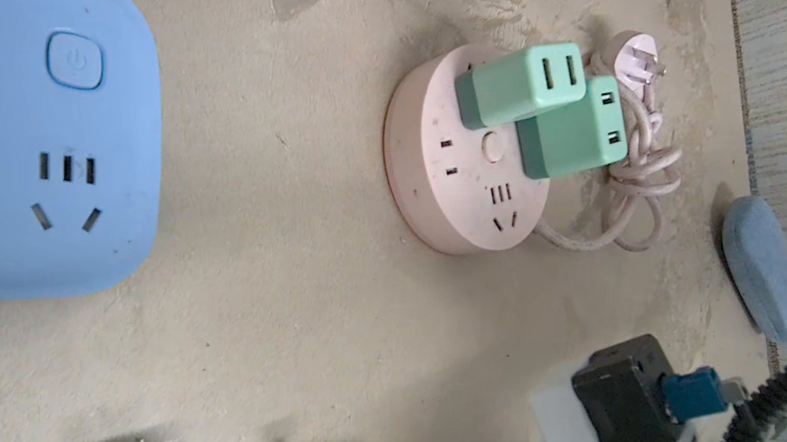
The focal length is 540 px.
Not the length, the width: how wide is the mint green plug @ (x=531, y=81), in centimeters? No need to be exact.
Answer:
3 cm
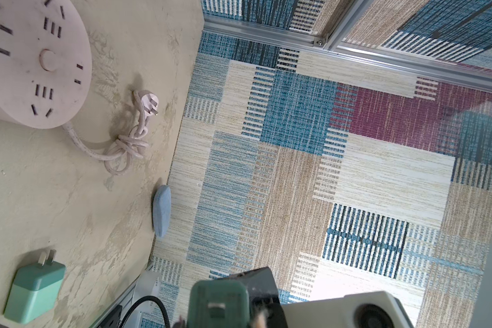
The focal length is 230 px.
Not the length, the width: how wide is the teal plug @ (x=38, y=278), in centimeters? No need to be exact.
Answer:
5 cm
